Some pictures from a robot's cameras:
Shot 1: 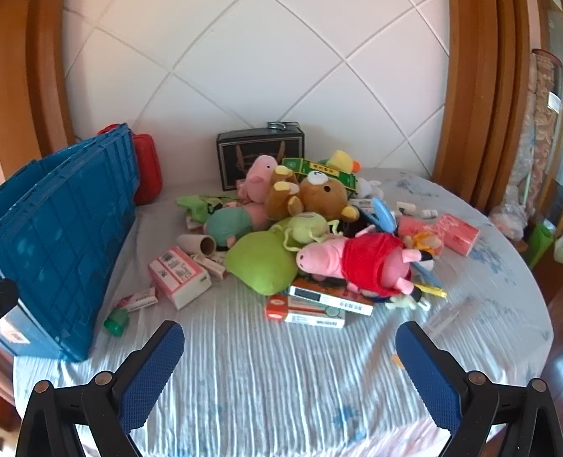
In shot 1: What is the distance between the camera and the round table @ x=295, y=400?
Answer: 30.4 centimeters
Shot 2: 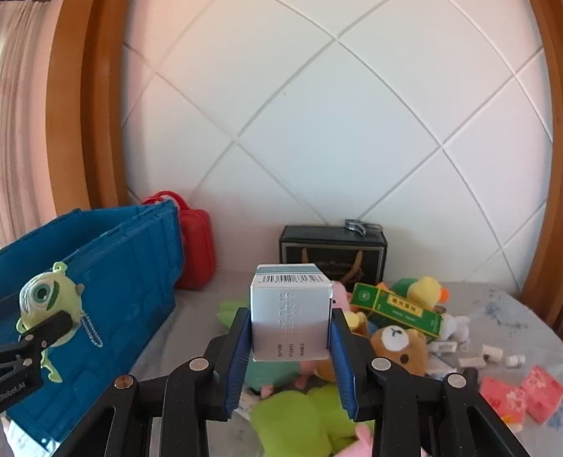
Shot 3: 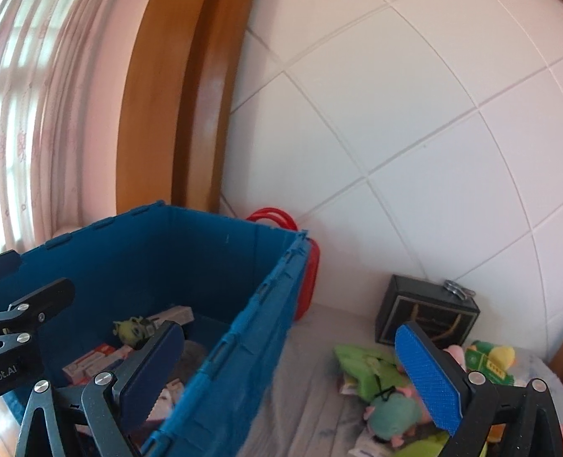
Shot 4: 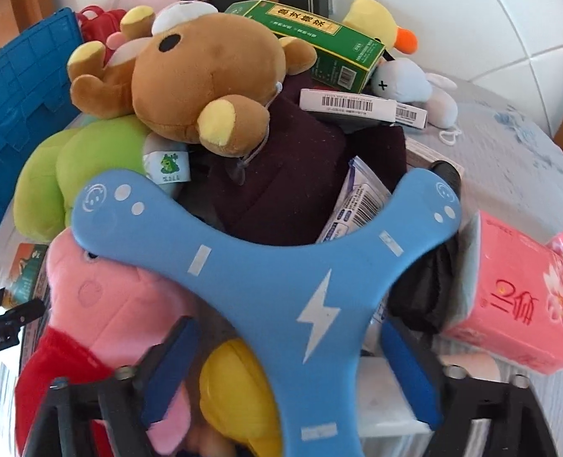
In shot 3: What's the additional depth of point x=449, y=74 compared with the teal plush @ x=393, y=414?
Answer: 17.7 centimeters
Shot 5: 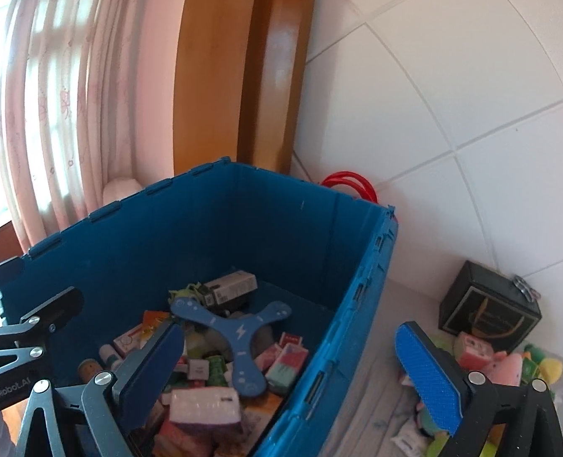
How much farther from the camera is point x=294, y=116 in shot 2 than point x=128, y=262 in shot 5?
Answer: 27.9 centimeters
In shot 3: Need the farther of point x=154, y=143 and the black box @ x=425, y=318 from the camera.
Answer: Point x=154, y=143
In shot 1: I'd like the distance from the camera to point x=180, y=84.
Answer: 73.7 centimeters
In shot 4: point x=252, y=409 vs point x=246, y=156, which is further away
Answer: Point x=246, y=156
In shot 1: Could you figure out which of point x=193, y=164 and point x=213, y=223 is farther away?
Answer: Point x=193, y=164
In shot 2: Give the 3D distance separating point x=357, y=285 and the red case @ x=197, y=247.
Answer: 44.4 centimeters
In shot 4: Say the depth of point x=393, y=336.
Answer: 9.5 centimeters
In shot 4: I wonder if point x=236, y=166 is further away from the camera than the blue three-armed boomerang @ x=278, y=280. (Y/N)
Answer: Y
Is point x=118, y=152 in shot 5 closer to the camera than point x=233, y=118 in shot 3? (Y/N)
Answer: N
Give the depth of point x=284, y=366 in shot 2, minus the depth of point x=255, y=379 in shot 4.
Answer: 30.3 centimeters
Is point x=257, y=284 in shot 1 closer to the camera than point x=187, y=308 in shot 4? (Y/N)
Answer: N
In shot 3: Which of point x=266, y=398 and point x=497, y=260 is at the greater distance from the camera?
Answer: Point x=497, y=260
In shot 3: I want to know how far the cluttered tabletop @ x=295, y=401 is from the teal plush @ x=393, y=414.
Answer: 20.2 centimeters
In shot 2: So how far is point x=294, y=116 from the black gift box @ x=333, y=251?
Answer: 38.3 centimeters
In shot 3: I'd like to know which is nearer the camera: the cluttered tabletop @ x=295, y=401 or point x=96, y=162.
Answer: The cluttered tabletop @ x=295, y=401
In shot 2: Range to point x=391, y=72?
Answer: 57.2 centimeters
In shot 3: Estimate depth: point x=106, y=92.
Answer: 94.6 centimeters
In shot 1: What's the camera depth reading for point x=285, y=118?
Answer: 86.5 centimeters
